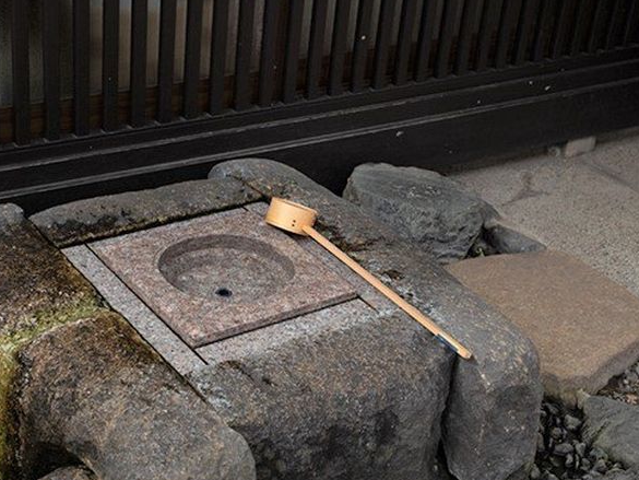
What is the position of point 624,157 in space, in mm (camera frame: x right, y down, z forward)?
(1857, -499, 6908)

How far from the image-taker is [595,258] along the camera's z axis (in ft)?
18.9

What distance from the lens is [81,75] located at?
15.5ft

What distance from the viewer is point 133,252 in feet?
13.6

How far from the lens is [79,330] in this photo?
144 inches

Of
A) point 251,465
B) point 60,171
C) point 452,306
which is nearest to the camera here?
point 251,465

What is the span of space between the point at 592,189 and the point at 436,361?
118 inches

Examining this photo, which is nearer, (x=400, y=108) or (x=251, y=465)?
(x=251, y=465)

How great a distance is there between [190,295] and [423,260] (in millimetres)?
963

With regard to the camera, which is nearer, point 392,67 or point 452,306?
point 452,306

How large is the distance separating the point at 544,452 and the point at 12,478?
2053 millimetres

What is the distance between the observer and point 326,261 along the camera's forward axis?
14.0 feet

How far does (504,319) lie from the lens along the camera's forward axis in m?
4.05

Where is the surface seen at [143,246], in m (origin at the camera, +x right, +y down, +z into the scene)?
(-0.66, 0.02, 4.19)

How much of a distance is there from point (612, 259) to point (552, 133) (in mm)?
1164

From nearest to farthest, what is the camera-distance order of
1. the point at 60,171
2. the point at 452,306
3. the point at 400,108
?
the point at 452,306 < the point at 60,171 < the point at 400,108

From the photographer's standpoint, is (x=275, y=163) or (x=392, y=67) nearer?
(x=275, y=163)

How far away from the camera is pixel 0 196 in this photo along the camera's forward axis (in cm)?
471

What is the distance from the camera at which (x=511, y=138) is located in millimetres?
6494

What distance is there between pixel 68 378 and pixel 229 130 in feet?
6.91

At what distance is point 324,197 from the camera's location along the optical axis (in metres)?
4.70

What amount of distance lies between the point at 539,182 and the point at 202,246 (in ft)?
9.15

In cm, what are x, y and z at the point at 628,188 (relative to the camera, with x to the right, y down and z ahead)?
(178, -29, 651)
